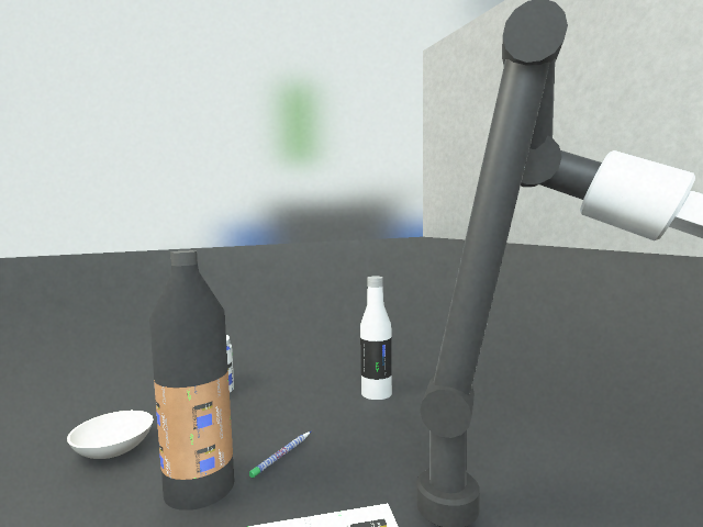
**Is it the case that the bottle near (191, 389) is closer to the camera than the pen near (278, 455)? Reply YES or NO.**
YES

**Is it the case that the bowl near (110, 434) is closer to the camera than the point at (398, 361)? Reply YES or NO.**
YES

**Is it the case that the point at (333, 525) is closer to the camera than the point at (655, 227)? Reply YES or NO.**
NO

